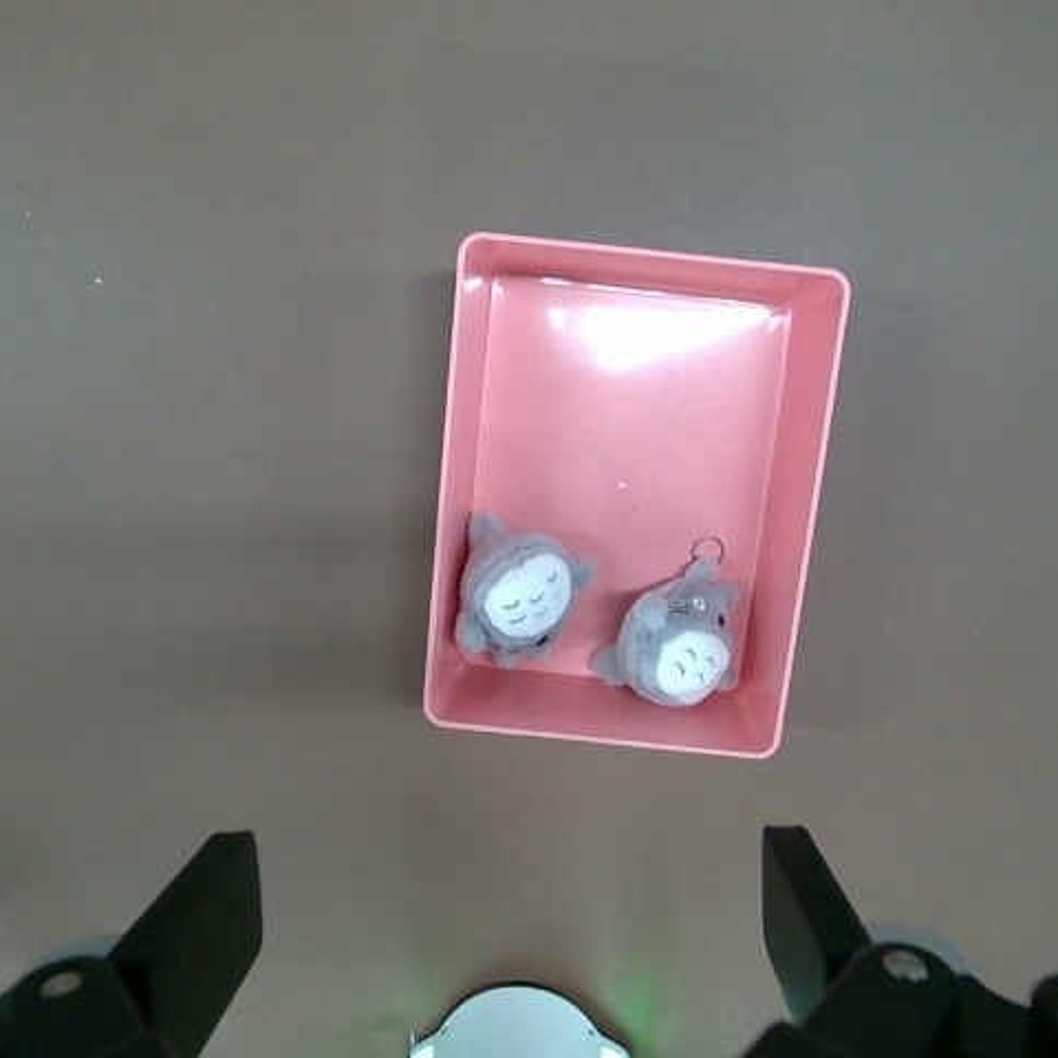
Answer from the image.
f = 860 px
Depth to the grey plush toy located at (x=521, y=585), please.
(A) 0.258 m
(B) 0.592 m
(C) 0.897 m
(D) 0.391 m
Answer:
(B) 0.592 m
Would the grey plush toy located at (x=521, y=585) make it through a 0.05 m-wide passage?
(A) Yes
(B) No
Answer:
(B) No
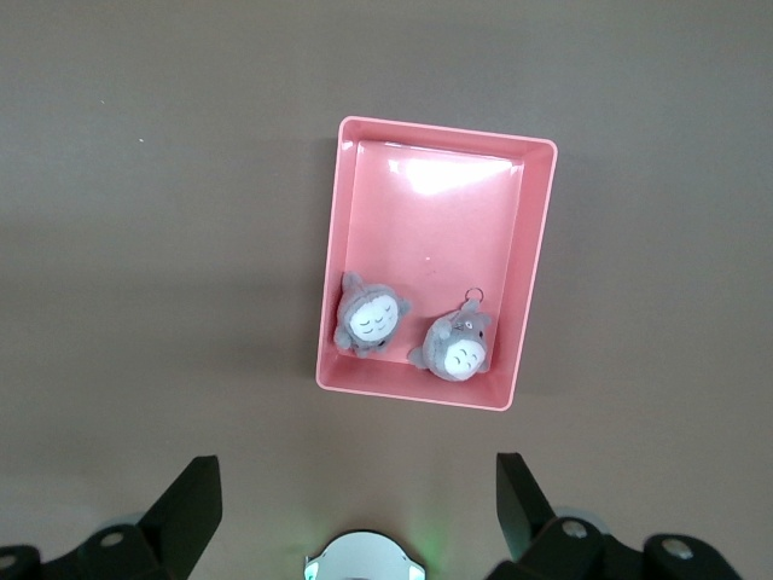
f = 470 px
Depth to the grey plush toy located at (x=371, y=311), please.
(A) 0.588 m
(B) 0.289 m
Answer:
(A) 0.588 m
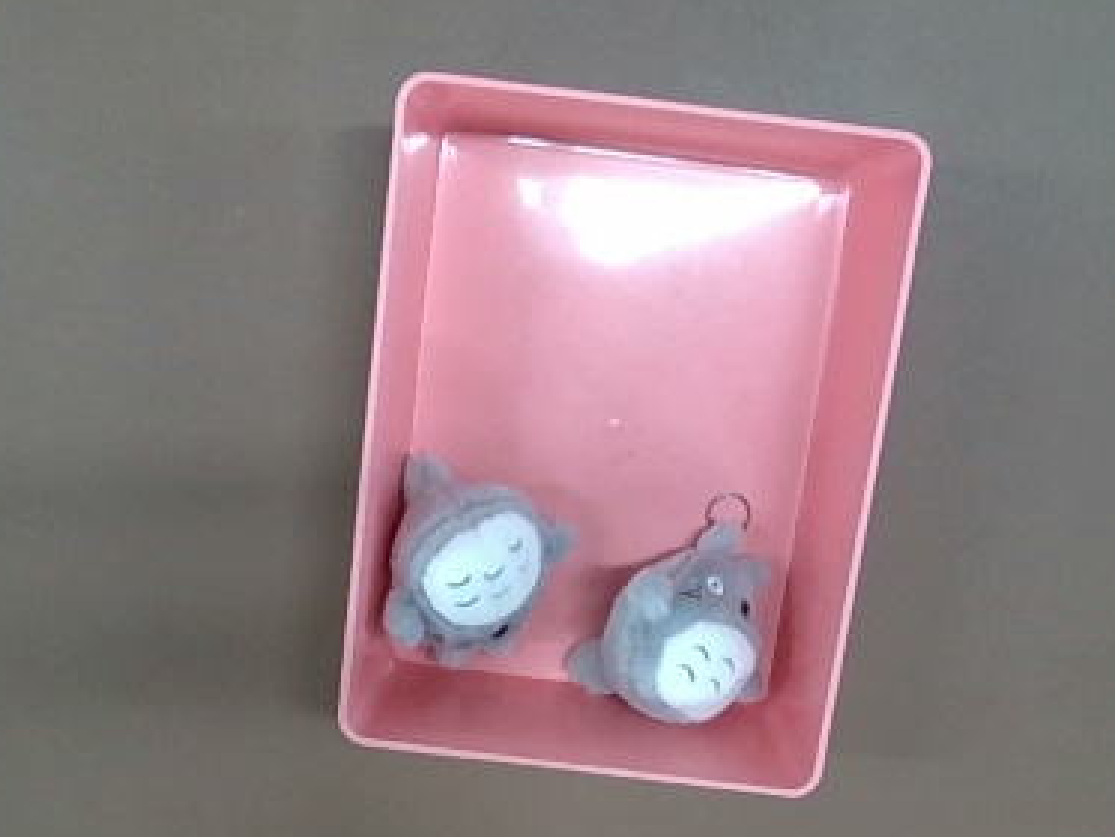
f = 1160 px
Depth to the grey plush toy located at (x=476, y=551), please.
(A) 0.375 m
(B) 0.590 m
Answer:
(B) 0.590 m
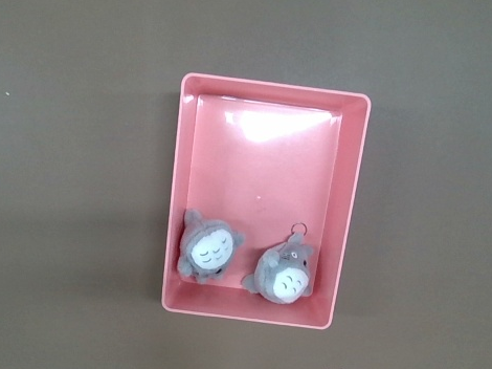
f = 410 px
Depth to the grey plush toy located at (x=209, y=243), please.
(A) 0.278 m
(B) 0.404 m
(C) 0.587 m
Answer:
(C) 0.587 m
